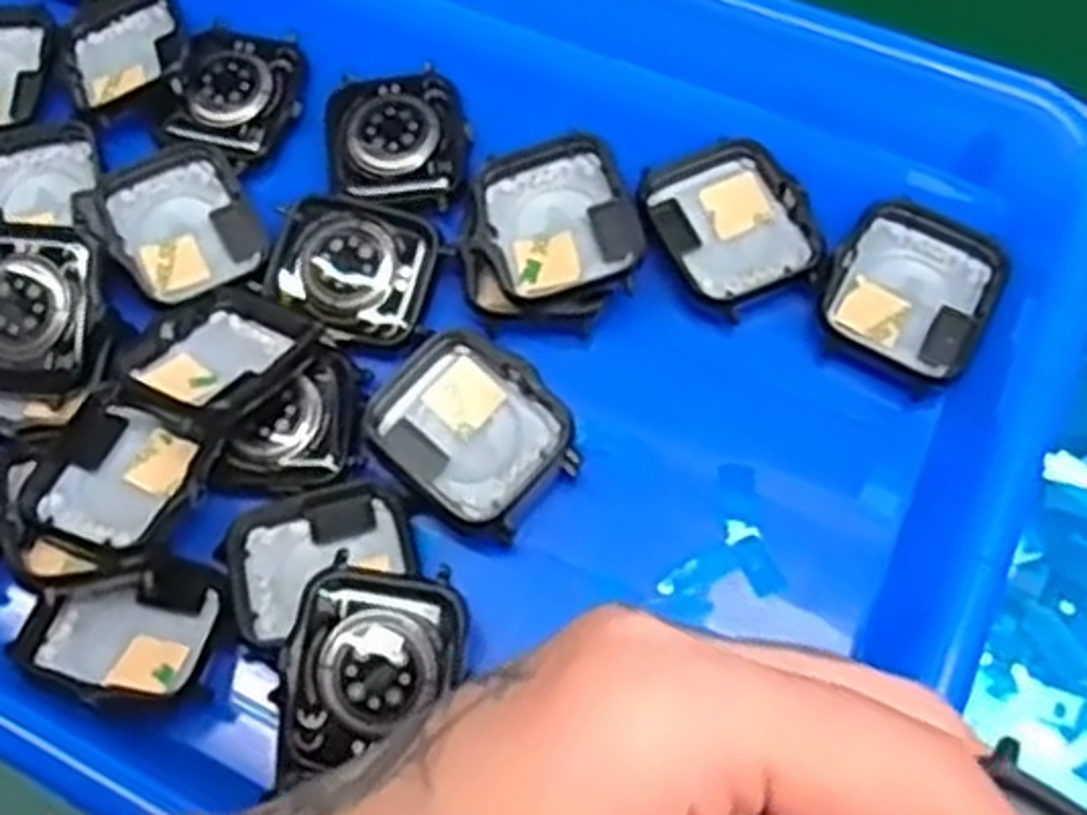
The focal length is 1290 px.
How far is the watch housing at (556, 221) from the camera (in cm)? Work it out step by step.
Edges: (471, 260), (634, 204)
Physical size ≈ 4.4 cm
Size in pixels = √((634 − 471)² + (260 − 204)²) = 172 px
Depth = focal length × physical size ÷ size in pixels = 1290 × 4.4 ÷ 172 = 33.0 cm
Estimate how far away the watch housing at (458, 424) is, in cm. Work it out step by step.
Edges: (401, 366), (538, 498)
Physical size ≈ 4.5 cm
Size in pixels = √((538 − 401)² + (498 − 366)²) = 190 px
Depth = focal length × physical size ÷ size in pixels = 1290 × 4.5 ÷ 190 = 30.6 cm
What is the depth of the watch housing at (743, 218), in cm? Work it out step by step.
Edges: (693, 153), (774, 290)
Physical size ≈ 4.1 cm
Size in pixels = √((774 − 693)² + (290 − 153)²) = 159 px
Depth = focal length × physical size ÷ size in pixels = 1290 × 4.1 ÷ 159 = 33.3 cm
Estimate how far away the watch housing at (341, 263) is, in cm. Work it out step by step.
Edges: (272, 254), (431, 294)
Physical size ≈ 4.2 cm
Size in pixels = √((431 − 272)² + (294 − 254)²) = 164 px
Depth = focal length × physical size ÷ size in pixels = 1290 × 4.2 ÷ 164 = 33.0 cm
